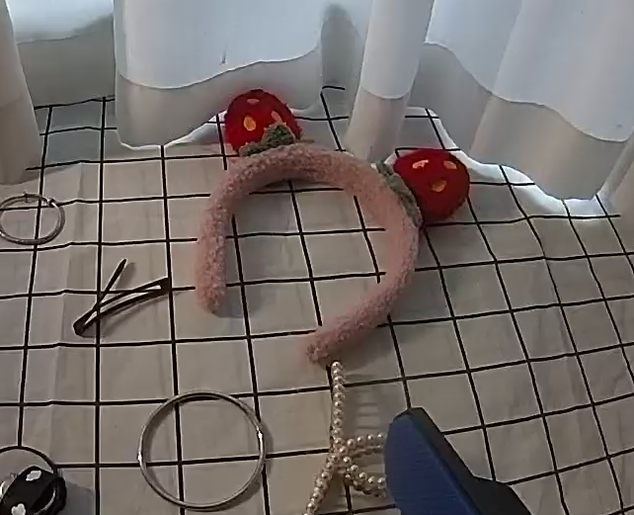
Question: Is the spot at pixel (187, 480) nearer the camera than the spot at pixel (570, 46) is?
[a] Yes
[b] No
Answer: [a]

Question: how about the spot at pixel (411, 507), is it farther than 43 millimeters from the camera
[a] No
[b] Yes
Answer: [b]

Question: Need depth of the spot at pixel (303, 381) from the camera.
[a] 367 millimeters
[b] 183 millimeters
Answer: [a]

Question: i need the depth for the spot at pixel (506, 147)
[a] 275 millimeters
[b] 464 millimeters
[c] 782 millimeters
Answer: [b]

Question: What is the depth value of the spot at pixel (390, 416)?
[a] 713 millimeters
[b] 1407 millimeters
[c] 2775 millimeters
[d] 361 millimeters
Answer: [d]

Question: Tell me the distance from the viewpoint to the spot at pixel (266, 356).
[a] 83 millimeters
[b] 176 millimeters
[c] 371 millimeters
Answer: [c]

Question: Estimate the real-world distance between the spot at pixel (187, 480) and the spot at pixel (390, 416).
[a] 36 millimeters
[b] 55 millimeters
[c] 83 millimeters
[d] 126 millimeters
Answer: [d]

